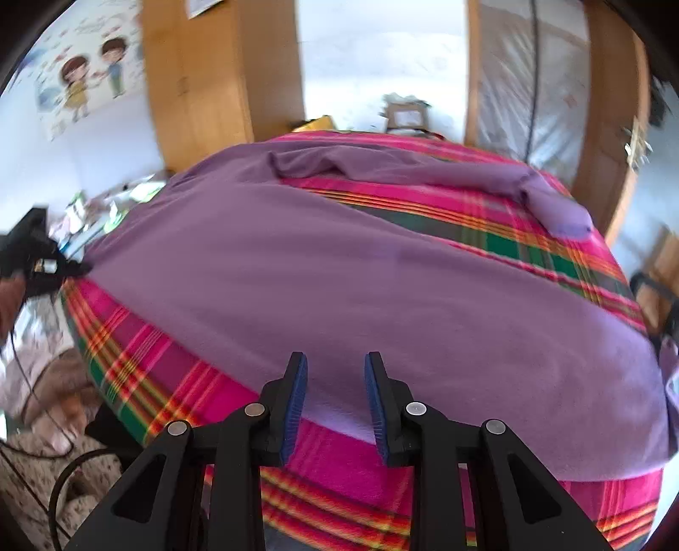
straight-line distance the large purple fleece garment at 361,271 to the spot at 198,383 (centimetres) ... 14
the spot at 315,134 / the long purple sleeve at 552,204 distance (centimetres) ... 61
sensor-to-long purple sleeve at 552,204 distance (centimetres) ... 21
the large purple fleece garment at 361,271 depth (from camera) (centimetres) ... 19
the spot at 411,109 vs the spot at 315,134 depth delta (centimetres) ... 42
more distant: the spot at 306,141 or the spot at 554,352 ... spot at 306,141
